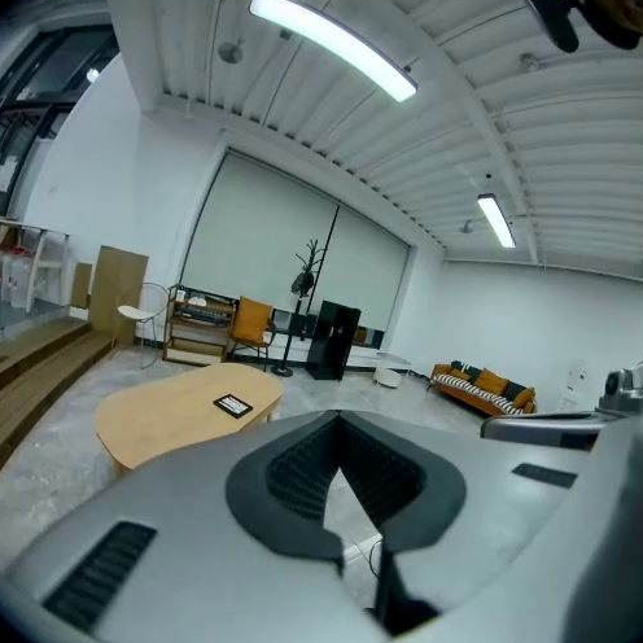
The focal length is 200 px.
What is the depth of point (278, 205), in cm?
246.9
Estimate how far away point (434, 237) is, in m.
3.881
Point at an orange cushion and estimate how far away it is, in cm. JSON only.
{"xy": [252, 315], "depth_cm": 225.8}
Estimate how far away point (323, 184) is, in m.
2.591
